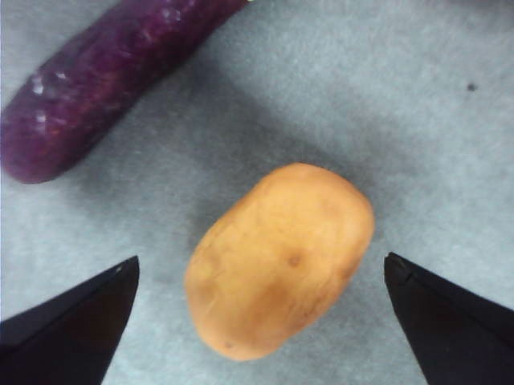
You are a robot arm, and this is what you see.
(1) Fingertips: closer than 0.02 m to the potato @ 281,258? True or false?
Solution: true
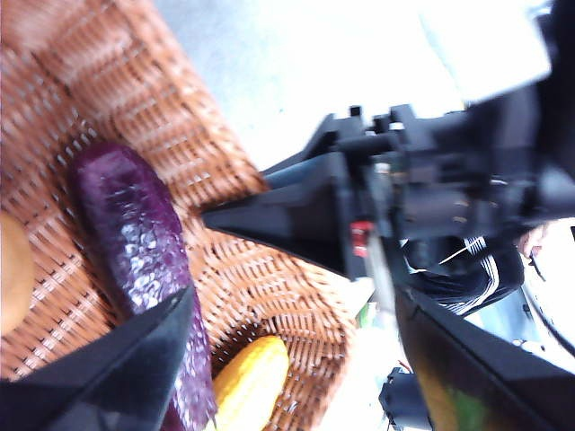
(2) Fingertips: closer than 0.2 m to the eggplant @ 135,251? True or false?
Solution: true
